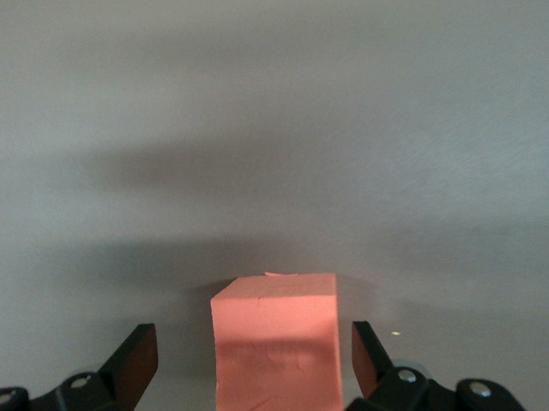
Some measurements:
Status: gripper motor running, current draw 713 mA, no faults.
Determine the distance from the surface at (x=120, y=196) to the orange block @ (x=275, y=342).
16.0 cm
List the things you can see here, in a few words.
orange-red block, two black gripper fingers, grey surface
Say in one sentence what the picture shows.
An orange-red block sits on a plain grey surface, between the two black fingers of a gripper.
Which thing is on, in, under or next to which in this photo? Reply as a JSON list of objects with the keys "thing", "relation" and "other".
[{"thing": "orange-red block", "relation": "on", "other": "grey surface"}]
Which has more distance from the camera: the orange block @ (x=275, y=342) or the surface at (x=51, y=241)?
The surface at (x=51, y=241)
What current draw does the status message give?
The current draw is 713 mA.
